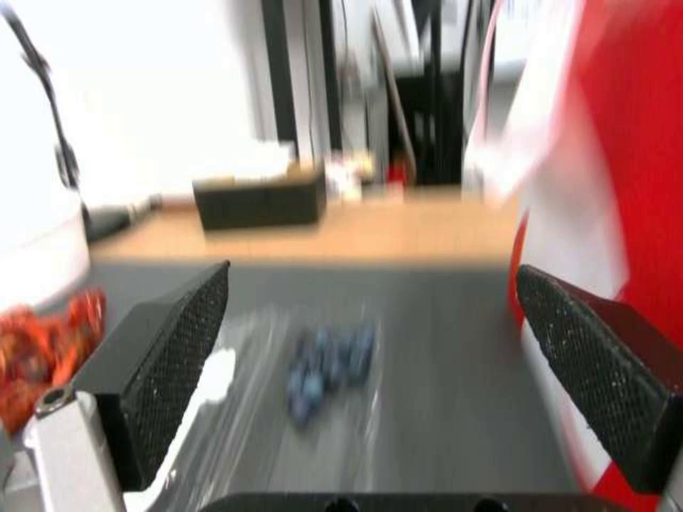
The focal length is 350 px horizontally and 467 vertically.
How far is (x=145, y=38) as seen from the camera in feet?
2.500

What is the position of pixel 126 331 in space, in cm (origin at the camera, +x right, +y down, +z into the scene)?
(-5.0, 1.2, 8.0)

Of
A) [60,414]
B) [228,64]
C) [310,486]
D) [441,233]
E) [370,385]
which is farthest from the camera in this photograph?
[228,64]

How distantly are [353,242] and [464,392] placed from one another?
347 millimetres

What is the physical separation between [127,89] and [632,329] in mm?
979

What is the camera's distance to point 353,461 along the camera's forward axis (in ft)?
0.921

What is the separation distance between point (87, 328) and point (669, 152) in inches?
21.10

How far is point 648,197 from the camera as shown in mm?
133

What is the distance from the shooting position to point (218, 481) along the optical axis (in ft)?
0.909

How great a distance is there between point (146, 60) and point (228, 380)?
2.223ft

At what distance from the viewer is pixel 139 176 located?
87.5 centimetres

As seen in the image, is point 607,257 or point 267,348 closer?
point 607,257

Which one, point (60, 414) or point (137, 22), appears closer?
point (60, 414)

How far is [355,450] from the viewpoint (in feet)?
0.950

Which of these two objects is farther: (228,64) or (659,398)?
(228,64)

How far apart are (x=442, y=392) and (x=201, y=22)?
28.96 inches

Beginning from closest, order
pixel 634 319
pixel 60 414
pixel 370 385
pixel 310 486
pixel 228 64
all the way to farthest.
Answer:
pixel 60 414 → pixel 634 319 → pixel 310 486 → pixel 370 385 → pixel 228 64

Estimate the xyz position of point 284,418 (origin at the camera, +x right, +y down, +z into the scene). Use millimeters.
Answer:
(-53, 111, 324)

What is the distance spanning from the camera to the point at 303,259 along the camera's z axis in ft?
1.968

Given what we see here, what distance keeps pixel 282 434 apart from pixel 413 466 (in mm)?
117

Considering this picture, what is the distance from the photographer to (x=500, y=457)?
270 millimetres

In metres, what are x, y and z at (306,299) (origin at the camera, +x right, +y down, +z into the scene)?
(-0.049, 0.042, 0.498)

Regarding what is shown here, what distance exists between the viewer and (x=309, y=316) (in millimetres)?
464
